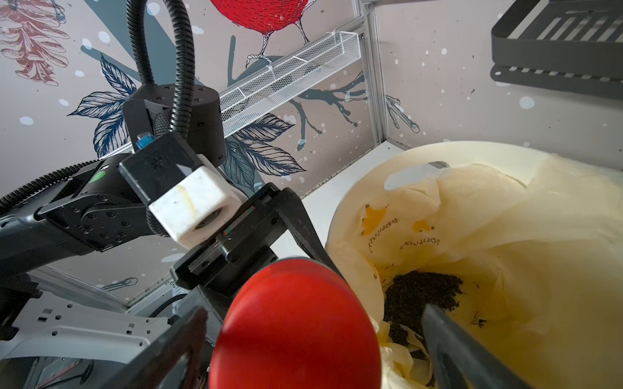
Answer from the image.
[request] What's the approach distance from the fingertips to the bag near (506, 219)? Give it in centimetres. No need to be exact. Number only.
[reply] 17
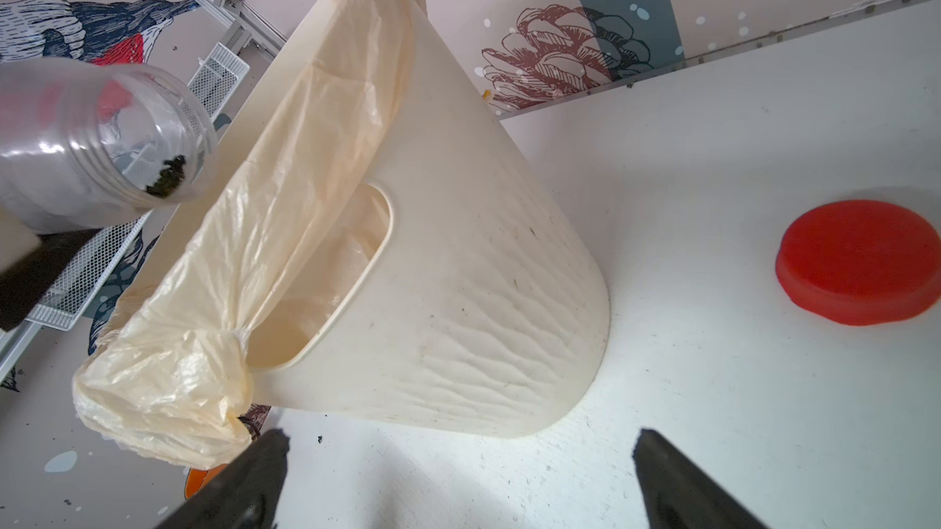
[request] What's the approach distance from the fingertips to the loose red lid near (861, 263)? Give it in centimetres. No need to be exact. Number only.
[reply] 12
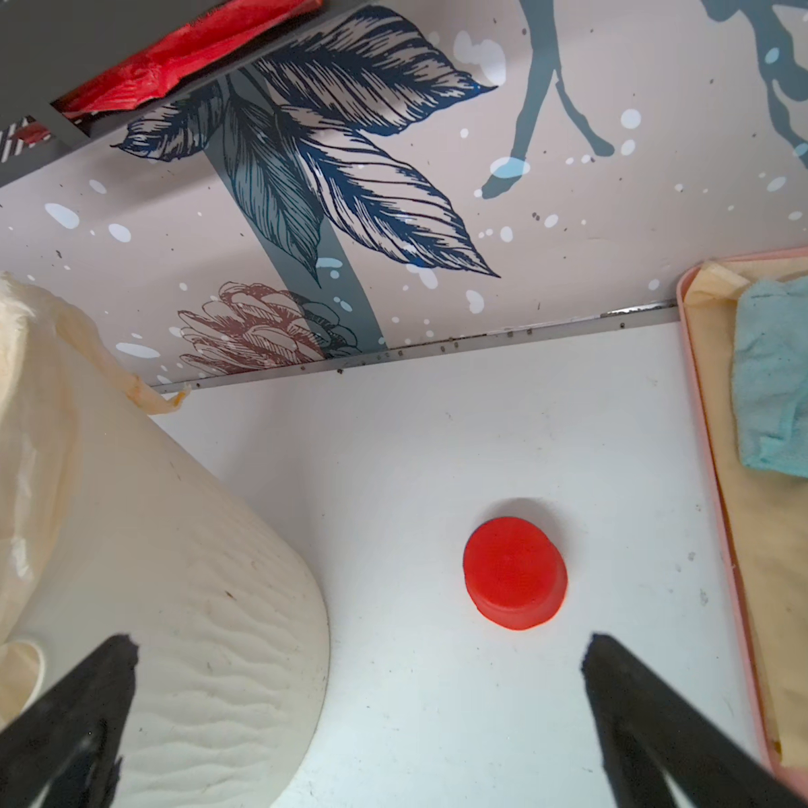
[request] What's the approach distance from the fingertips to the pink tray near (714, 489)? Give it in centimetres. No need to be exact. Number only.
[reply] 19
